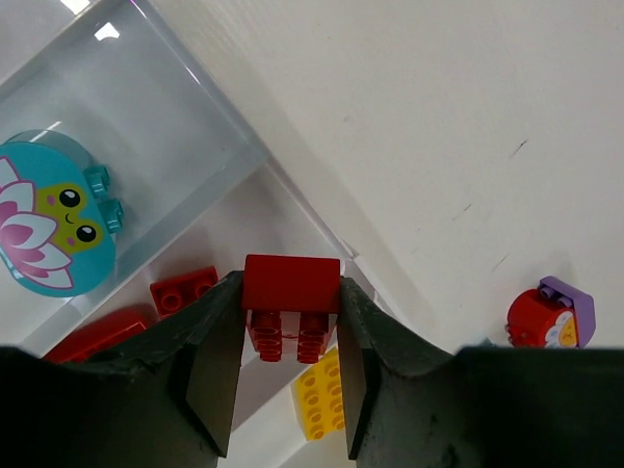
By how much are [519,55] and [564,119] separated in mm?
65

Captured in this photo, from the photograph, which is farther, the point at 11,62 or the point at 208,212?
the point at 208,212

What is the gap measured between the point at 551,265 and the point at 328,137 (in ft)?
0.768

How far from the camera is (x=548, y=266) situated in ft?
1.097

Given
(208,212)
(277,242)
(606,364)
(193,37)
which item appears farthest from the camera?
(277,242)

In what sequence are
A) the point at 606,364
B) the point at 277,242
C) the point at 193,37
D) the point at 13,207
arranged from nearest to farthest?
1. the point at 606,364
2. the point at 13,207
3. the point at 193,37
4. the point at 277,242

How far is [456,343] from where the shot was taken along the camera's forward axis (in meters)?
0.324

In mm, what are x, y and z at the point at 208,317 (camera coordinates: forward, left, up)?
(99, 25, -20)

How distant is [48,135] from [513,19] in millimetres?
249

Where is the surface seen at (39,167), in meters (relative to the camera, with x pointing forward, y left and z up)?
(0.144, 0.098, 0.024)

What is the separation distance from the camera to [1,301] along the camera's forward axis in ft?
0.602

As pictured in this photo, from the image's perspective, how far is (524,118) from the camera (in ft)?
0.877

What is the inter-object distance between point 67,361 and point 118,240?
0.199ft

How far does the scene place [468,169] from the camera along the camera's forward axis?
0.868ft

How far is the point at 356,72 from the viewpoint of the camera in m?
0.212

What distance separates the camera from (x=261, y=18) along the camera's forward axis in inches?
7.33

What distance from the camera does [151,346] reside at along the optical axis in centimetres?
7.9

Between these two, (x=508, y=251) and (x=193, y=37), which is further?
(x=508, y=251)

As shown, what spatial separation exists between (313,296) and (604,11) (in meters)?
0.278

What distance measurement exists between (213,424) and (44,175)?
11.0 centimetres

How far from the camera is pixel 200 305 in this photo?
10.8cm

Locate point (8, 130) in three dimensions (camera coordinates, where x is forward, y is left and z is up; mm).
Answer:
(162, 123, 42)

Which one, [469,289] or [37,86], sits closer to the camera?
[37,86]
